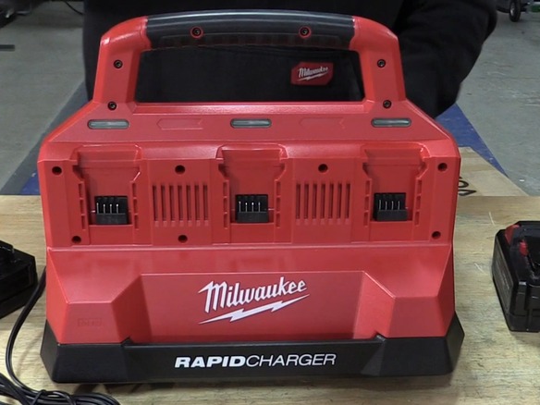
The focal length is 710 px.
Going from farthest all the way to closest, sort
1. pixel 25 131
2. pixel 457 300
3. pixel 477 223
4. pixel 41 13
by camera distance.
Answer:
pixel 41 13
pixel 25 131
pixel 477 223
pixel 457 300

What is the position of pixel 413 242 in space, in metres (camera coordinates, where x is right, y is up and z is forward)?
(0.14, -0.04, 0.68)

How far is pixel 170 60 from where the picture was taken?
1.04 metres

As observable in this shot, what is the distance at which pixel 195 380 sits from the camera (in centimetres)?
67

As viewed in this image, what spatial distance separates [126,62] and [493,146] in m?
2.79

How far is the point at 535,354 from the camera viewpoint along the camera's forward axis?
735 millimetres

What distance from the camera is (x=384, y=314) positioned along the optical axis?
0.64 metres

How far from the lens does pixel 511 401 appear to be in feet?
2.19

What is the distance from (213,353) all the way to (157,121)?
0.21 meters

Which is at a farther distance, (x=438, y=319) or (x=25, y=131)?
(x=25, y=131)

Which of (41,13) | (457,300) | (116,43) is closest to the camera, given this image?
(116,43)

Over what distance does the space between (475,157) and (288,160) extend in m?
1.21

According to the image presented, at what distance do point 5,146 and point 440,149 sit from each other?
2.65m

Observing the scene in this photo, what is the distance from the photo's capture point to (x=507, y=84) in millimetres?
3984

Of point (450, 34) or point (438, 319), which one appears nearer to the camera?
point (438, 319)

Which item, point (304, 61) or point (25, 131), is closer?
point (304, 61)

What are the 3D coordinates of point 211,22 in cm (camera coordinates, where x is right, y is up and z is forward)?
(-5, 16, 62)

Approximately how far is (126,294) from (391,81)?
304 mm

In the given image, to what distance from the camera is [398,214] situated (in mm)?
668

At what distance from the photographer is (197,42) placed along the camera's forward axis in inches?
25.0

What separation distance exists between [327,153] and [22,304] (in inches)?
15.5

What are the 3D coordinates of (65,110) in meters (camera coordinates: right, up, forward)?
(-0.97, 0.44, 3.38)

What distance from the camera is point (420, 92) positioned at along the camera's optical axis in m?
1.09
